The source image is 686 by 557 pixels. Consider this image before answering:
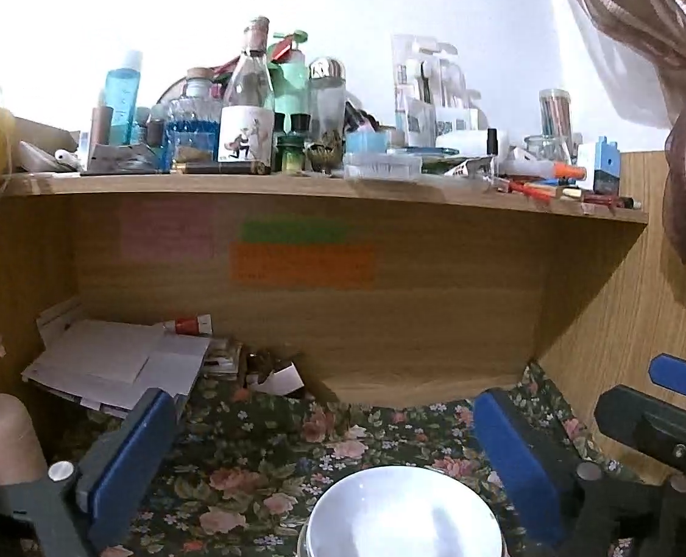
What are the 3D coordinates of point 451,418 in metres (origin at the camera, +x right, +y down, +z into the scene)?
(0.180, 0.229, 0.570)

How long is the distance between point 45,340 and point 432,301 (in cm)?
56.4

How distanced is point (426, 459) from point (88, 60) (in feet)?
2.57

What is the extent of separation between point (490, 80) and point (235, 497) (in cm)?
70.8

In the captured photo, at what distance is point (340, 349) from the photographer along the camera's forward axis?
0.56m

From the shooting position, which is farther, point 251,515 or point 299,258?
point 299,258

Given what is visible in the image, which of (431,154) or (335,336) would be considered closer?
(431,154)

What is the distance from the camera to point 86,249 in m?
0.47

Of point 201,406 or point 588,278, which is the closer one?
point 201,406

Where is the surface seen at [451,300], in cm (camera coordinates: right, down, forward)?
(17.2, 3.4, 57.9)

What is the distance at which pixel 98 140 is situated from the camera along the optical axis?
29.9 centimetres

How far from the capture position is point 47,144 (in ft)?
1.16

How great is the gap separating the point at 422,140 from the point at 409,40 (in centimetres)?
16.0

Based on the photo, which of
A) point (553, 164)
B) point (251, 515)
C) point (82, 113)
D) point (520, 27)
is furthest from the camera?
point (520, 27)

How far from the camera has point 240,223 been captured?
505mm

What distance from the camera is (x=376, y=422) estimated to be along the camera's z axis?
55.6 cm

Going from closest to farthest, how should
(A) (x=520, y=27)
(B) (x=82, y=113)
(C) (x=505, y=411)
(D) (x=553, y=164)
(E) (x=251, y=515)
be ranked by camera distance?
(C) (x=505, y=411)
(E) (x=251, y=515)
(D) (x=553, y=164)
(B) (x=82, y=113)
(A) (x=520, y=27)

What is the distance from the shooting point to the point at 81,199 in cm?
45.1

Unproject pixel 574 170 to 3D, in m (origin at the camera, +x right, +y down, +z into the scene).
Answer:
(0.278, -0.129, 0.373)

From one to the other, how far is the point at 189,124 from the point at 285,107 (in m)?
0.14

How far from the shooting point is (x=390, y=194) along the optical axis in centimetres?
30.6

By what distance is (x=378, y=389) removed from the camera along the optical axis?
1.929 ft

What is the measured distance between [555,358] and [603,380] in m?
0.12
